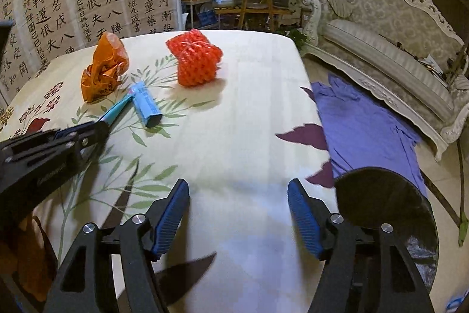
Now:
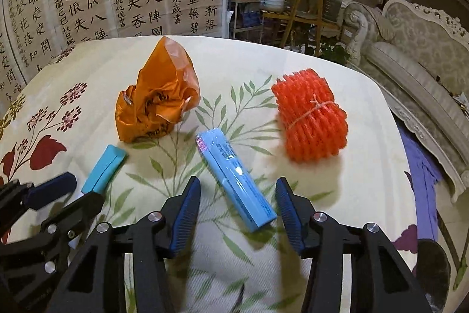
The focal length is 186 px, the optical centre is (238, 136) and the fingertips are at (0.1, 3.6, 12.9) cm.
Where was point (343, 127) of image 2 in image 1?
[210, 54]
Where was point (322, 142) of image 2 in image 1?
[193, 65]
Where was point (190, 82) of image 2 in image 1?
[122, 56]
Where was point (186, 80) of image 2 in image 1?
[120, 54]
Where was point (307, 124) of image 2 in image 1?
[184, 58]
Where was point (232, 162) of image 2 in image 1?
[143, 94]
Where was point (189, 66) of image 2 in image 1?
[122, 47]
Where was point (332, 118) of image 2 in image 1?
[198, 49]
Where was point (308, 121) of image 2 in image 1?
[184, 56]
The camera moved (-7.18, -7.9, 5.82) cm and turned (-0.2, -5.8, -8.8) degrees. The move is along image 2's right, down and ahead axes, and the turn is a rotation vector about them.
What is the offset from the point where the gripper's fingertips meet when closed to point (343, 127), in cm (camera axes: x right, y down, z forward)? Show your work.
In image 1: (210, 54)
Lens distortion: too large to triangulate
Estimated depth ≈ 11.4 cm
Right of the camera ≈ 7.3 cm
Down from the camera ≈ -0.6 cm
Offset = (right, down, depth) − fingertips = (7.3, -0.6, 11.4) − (0.1, 3.6, 12.9) = (7.2, -4.2, -1.5) cm
Is that point where the fingertips would close? no
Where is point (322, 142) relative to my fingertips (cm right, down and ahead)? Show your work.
In image 1: (193, 65)
Lens distortion: too large to triangulate
Estimated depth ≈ 11.5 cm
Right of the camera ≈ 5.6 cm
Down from the camera ≈ 0.4 cm
Offset = (right, down, depth) − fingertips = (5.6, 0.4, 11.5) − (0.1, 3.6, 12.9) = (5.5, -3.2, -1.4) cm
Is that point where the fingertips would close? no
